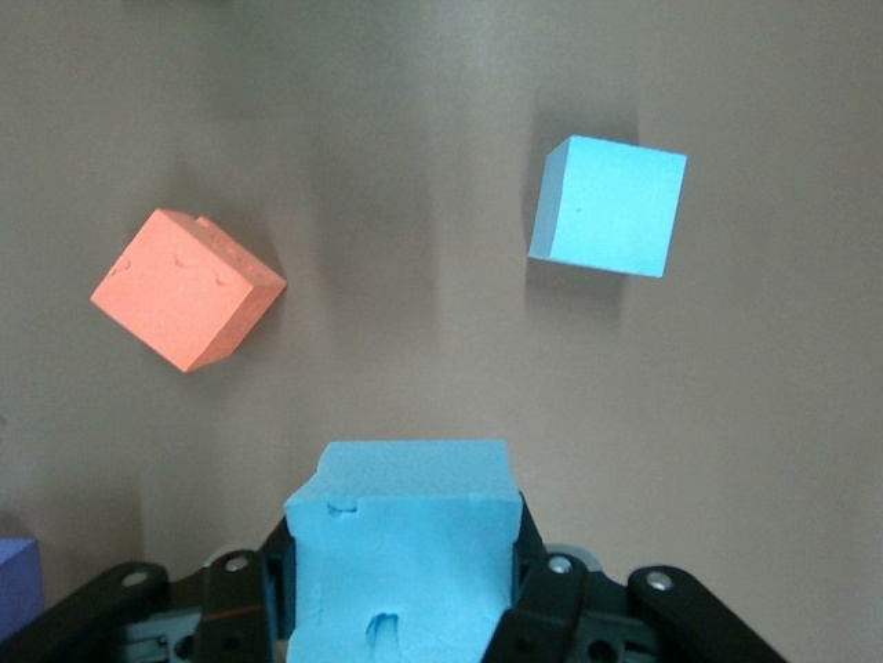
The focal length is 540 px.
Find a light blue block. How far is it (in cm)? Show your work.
Location: (609, 194)
Edge pixels: (596, 268), (619, 144)
Size in pixels = sqrt((619 - 596)^2 + (268 - 144)^2) = 126 px
Real size: about 6.1 cm
Depth = focal length * real size / size in pixels = 540 * 6.1 / 126 = 26.1 cm
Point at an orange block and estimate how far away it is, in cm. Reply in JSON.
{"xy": [185, 289], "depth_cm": 26.8}
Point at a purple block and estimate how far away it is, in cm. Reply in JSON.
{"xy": [29, 583], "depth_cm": 34.4}
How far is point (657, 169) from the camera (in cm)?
26.5
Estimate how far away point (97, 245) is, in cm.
32.3
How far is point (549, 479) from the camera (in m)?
0.350
